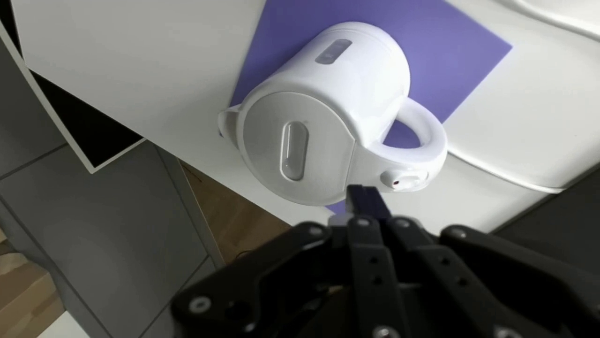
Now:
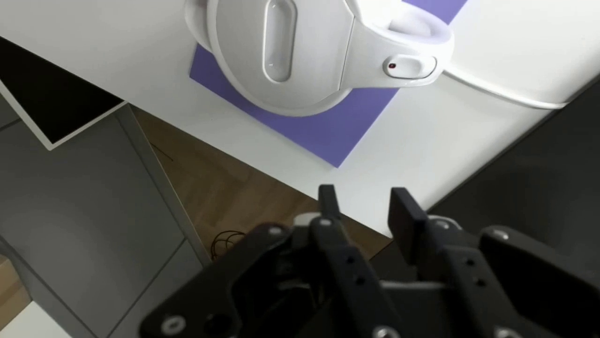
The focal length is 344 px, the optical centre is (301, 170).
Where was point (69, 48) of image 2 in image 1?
[118, 103]
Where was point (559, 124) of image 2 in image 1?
[557, 207]
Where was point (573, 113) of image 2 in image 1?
[570, 199]
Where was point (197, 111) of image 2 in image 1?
[225, 163]
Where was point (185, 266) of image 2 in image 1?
hidden
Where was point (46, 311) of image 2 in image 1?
[76, 320]
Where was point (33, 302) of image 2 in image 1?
[67, 312]
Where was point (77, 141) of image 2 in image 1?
[115, 162]
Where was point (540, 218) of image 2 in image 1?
hidden
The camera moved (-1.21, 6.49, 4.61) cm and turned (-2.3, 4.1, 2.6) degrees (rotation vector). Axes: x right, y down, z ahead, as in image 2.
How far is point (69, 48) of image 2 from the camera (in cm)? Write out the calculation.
Same point in image 1: (118, 103)
Lens distortion: small
With the camera's turn undone = (118, 103) rotated by (2.3, -4.1, -2.6) degrees = (80, 95)
Shift in y = 95 − 48 = 47 px
Pixels from centre = 95 − 170 = -75 px
Depth = (focal length × move down − pixels from centre × move ahead) ÷ shift = (344 × 6.49 − (-75) × 4.61) ÷ 47 = (2232.56 − (-345.75)) ÷ 47 = 2578.31 ÷ 47 = 54.9 cm
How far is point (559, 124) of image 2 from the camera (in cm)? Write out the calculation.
Same point in image 1: (557, 207)
Lens distortion: small
With the camera's turn undone = (557, 207) rotated by (2.3, -4.1, -2.6) degrees = (521, 181)
Shift in y = 181 − 124 = 57 px
Pixels from centre = 181 − 170 = 11 px
Depth = (focal length × move down − pixels from centre × move ahead) ÷ shift = (344 × 6.49 − 11 × 4.61) ÷ 57 = (2232.56 − 50.71) ÷ 57 = 2181.85 ÷ 57 = 38.3 cm
